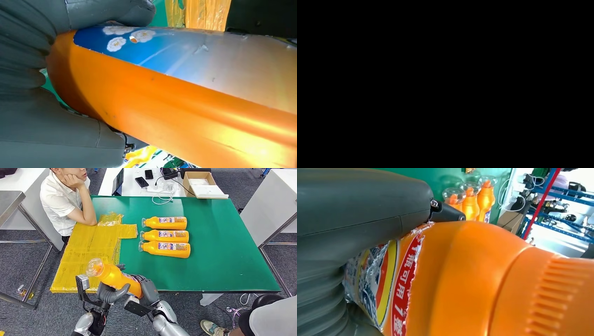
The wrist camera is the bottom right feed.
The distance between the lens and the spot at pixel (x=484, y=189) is 50.0cm.
